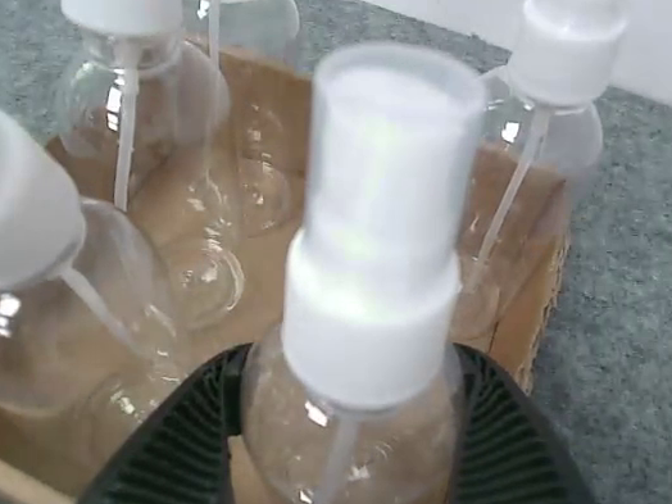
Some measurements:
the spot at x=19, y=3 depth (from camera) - 0.304m.
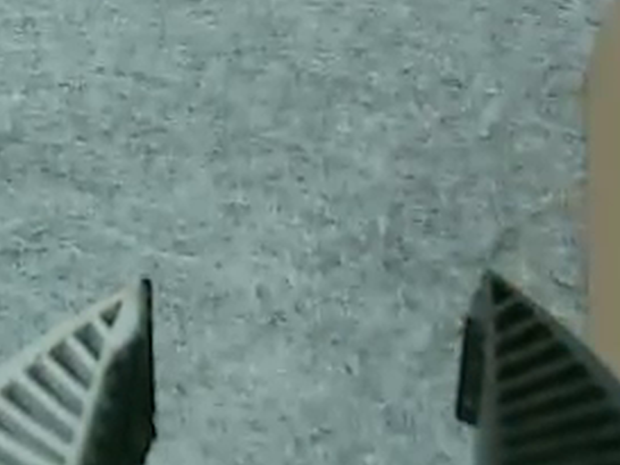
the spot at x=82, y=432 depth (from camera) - 0.101m.
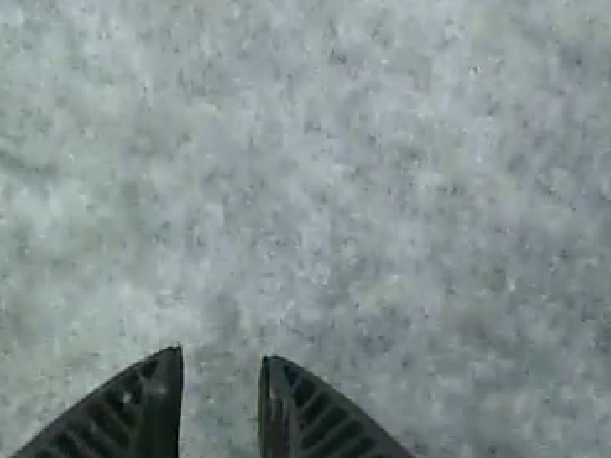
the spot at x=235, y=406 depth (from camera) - 0.140m.
